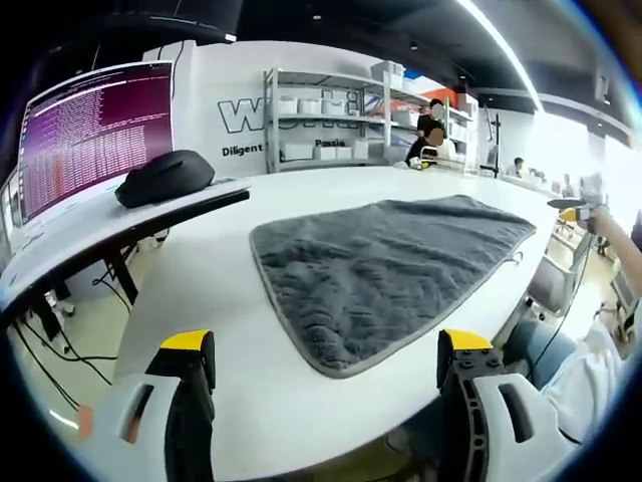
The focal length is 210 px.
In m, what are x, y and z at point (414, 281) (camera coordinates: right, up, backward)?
(0.105, -0.048, -0.231)

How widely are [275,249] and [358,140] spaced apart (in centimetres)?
289.9

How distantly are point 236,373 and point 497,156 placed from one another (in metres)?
2.714

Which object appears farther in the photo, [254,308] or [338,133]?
[338,133]

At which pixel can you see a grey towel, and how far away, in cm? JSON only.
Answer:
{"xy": [386, 266], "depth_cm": 25.8}

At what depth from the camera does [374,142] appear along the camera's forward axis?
2856 mm

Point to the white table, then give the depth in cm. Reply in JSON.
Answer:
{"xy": [211, 301], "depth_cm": 20.9}

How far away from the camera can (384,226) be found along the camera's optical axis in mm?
360

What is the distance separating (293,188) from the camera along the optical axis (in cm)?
73.1

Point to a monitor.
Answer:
(90, 131)

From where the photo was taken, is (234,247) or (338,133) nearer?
(234,247)

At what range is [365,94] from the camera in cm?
281.9

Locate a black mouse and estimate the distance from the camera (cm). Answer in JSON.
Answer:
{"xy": [166, 177], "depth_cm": 12.6}

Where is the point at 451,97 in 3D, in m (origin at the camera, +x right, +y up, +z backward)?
(3.168, 3.572, -3.702)

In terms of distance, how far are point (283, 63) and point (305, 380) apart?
331.2 cm

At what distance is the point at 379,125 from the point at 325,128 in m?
0.952

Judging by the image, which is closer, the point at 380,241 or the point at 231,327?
the point at 231,327

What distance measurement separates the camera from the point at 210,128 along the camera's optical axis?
212.9 cm

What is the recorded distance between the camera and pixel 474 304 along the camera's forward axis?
19.0 centimetres

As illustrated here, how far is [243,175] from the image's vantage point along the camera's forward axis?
2.601 m

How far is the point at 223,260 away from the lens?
0.958 feet
